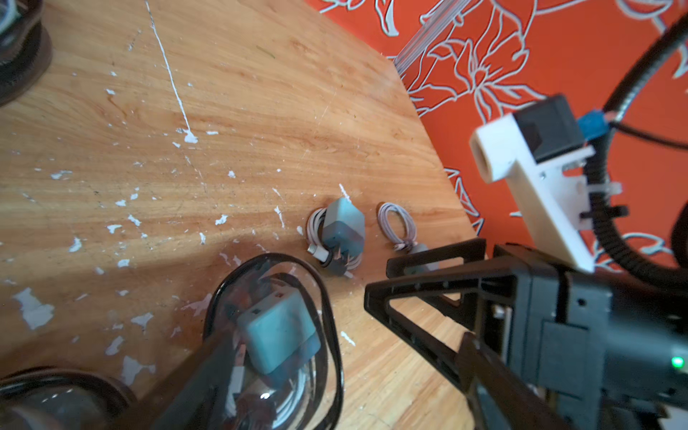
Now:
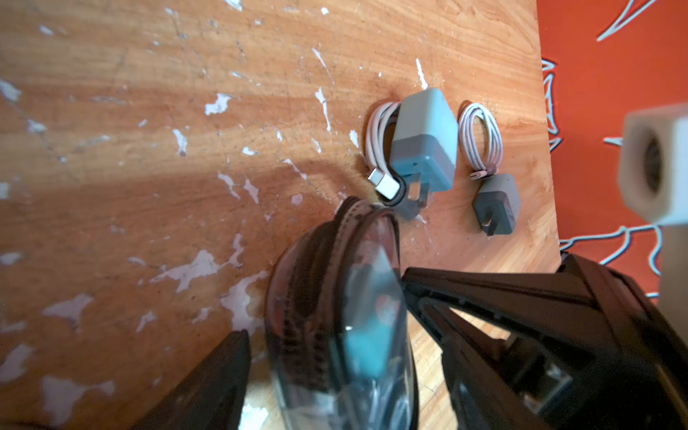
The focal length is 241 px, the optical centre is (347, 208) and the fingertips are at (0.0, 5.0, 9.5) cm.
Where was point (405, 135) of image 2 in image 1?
[328, 224]
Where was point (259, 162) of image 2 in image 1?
[242, 246]
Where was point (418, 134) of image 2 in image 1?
[333, 221]
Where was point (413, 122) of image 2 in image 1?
[331, 216]
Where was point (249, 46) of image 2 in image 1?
[238, 192]
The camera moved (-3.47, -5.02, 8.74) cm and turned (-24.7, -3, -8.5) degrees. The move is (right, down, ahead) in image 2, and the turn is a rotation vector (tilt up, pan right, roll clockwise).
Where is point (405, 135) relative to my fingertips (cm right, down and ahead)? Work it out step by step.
In image 1: (328, 224)
Lens distortion: small
With the camera's turn undone = (328, 224) rotated by (24.7, 3, 8.5) degrees = (346, 114)
Shift in x = 346 − 405 = -59 px
Pixels from centre = 346 − 347 = -1 px
Depth = (focal length × move right − pixels from centre × move ahead) ÷ shift = (241 × (-3.47) − (-1) × 8.74) ÷ (-59) = (-836.27 − (-8.74)) ÷ (-59) = -827.53 ÷ (-59) = 14.0 cm
Right of the camera ≈ 3.3 cm
Down from the camera ≈ -3.9 cm
Offset = (right, down, depth) − fingertips = (3.3, -3.9, 14.0) − (0.0, 5.0, 9.5) = (3.3, -8.9, 4.5) cm
Between the fingers? no
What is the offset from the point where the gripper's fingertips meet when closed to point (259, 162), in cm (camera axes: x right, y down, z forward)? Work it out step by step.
In image 1: (242, 246)
Lens distortion: small, but non-square pixels can throw off triangulation
Depth by eye ≈ 10.8 cm
Right of the camera ≈ -4.0 cm
Down from the camera ≈ -1.9 cm
Offset = (right, down, depth) − fingertips = (-4.0, -1.9, 10.8) − (0.0, 5.0, 9.5) = (-4.0, -6.9, 1.3) cm
Between the fingers? no
